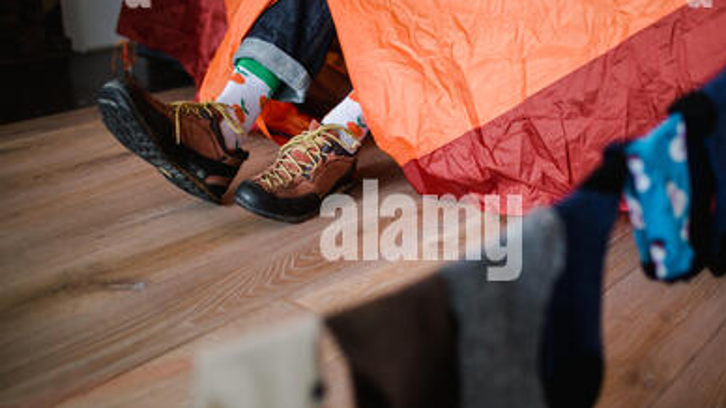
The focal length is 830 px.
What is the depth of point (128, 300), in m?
1.191
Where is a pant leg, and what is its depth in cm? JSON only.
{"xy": [292, 38], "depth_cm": 149.4}
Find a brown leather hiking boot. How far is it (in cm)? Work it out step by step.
Pixel: (174, 137)
Edge pixels: (100, 90), (234, 174)
Span in the image = √((234 - 100)² + (174 - 90)²) = 158 px
Actual span ≈ 25.6 cm
Depth = focal length × actual span / span in the image = 830 × 25.6 / 158 = 134.5 cm
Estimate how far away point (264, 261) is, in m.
1.294
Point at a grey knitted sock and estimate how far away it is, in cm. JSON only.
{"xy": [513, 365], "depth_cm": 72.1}
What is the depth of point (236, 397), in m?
0.648
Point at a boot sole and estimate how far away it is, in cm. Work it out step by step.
Pixel: (145, 141)
Edge pixels: (100, 90), (214, 203)
Span in the image = √((214 - 100)² + (203 - 90)²) = 161 px
Actual span ≈ 24.9 cm
Depth = focal length × actual span / span in the image = 830 × 24.9 / 161 = 128.4 cm
